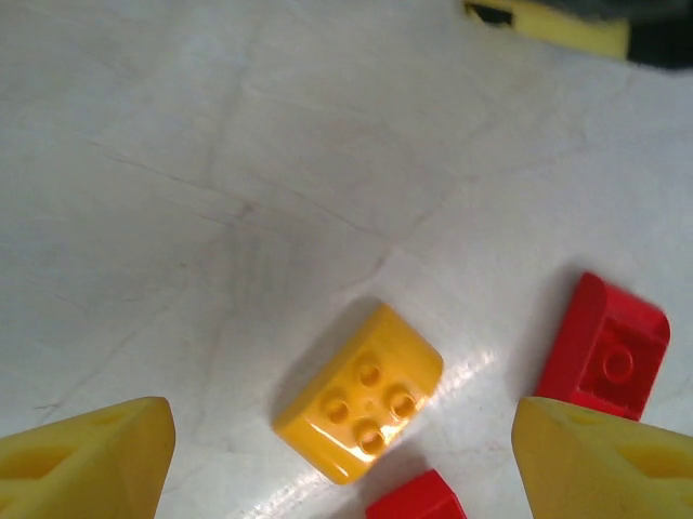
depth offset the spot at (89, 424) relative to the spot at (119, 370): -7.5 cm
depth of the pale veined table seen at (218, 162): 15.6 cm
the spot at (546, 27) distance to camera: 15.1 cm
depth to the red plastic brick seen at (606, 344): 16.1 cm
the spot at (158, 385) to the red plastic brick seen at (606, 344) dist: 16.8 cm
